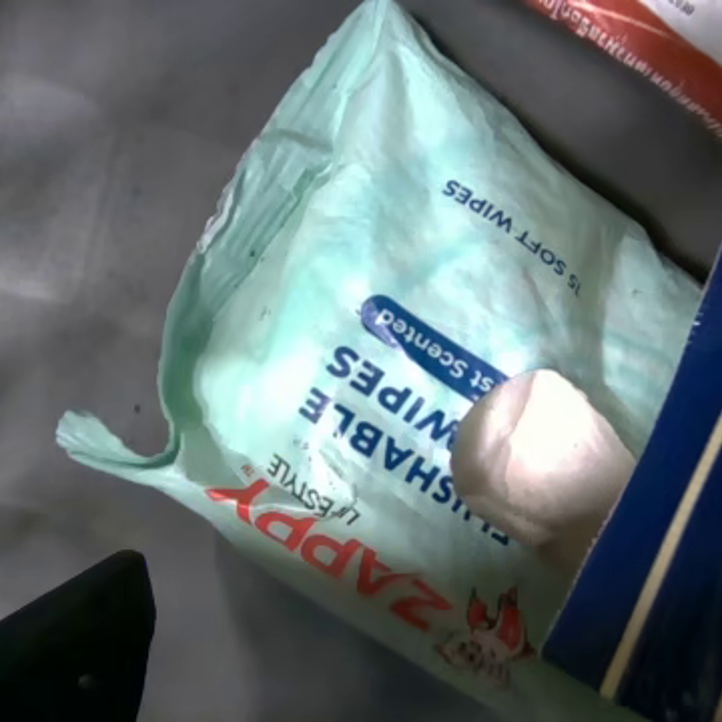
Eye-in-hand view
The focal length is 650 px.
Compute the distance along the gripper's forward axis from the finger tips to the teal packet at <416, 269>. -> ~10 mm
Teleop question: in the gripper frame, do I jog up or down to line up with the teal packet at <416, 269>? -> up
